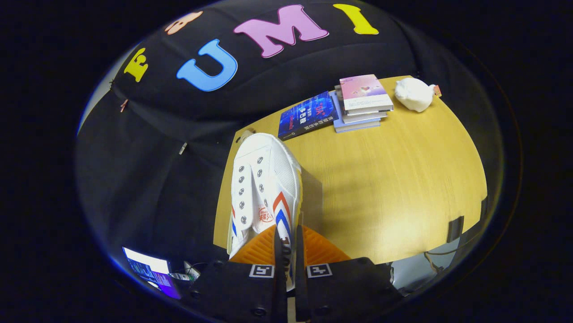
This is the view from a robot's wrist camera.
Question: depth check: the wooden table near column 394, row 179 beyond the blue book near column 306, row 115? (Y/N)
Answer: N

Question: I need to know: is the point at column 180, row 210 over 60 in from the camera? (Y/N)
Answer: N

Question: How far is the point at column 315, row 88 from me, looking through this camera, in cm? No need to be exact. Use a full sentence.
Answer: Seen from the camera, the point at column 315, row 88 lies at a depth of 68 cm.

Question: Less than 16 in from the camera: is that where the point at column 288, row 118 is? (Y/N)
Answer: N

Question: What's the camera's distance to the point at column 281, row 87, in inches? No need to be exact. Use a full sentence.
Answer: The distance between the lens and the point at column 281, row 87 is 27 in.

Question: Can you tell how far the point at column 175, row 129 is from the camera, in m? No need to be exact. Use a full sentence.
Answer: The camera is separated from the point at column 175, row 129 by 0.79 m.

